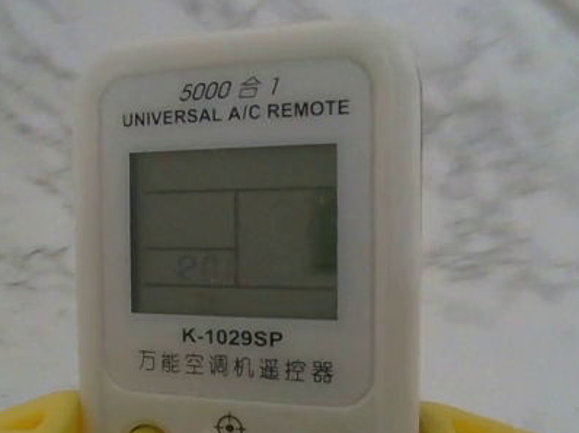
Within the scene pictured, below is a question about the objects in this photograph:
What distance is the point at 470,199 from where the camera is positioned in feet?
1.218

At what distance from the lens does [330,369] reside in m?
0.074

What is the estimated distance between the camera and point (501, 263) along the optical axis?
0.379 m

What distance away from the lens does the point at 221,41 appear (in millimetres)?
79

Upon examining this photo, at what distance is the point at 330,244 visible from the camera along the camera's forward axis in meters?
0.075

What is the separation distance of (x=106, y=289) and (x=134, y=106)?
0.087 ft

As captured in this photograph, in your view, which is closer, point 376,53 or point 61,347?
point 376,53

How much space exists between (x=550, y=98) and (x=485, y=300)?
0.220 m

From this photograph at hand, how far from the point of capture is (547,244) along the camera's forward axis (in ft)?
1.403

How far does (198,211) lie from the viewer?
7.8 centimetres

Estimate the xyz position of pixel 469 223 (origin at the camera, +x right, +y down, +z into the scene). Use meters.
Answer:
(0.111, 0.005, 0.364)

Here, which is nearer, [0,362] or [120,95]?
[120,95]

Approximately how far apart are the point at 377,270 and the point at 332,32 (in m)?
0.031

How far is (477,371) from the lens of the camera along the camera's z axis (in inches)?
13.18

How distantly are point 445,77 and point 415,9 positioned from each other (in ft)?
0.157

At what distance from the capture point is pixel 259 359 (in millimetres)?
76

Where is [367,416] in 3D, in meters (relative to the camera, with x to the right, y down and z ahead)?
(0.010, 0.026, 0.073)

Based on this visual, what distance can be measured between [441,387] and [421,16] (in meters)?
0.233

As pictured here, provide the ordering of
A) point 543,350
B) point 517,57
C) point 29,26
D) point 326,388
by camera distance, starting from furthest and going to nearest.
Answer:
1. point 517,57
2. point 543,350
3. point 29,26
4. point 326,388

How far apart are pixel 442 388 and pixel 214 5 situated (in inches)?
8.99

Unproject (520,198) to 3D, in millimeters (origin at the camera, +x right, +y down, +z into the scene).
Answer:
(161, -12, 415)

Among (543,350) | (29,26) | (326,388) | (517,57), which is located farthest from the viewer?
(517,57)

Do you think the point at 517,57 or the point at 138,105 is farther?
the point at 517,57
